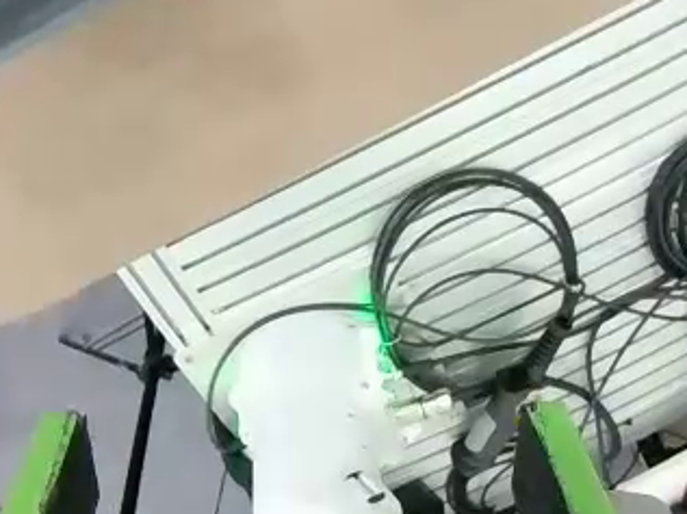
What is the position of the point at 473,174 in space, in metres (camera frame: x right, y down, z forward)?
(0.120, -0.075, 0.714)

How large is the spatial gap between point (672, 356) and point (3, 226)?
2.391 ft

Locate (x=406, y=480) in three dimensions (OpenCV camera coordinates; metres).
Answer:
(0.077, 0.268, 0.913)

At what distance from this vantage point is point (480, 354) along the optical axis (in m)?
0.783

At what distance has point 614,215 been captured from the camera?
0.760 m

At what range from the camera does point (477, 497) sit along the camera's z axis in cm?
94.3

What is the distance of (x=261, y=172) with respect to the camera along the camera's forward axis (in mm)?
547

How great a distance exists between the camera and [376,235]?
0.747m

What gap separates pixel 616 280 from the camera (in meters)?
0.802

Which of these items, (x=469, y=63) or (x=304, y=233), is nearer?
(x=469, y=63)

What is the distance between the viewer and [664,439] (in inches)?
37.15

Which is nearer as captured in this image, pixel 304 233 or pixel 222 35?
pixel 222 35

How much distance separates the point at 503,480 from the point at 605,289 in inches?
11.08

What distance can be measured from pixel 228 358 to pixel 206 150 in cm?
31.6

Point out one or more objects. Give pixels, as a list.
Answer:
- cable panel (636, 194)

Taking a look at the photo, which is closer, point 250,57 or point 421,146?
point 250,57

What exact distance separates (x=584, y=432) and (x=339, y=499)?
421mm

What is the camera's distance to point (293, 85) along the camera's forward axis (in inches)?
20.33
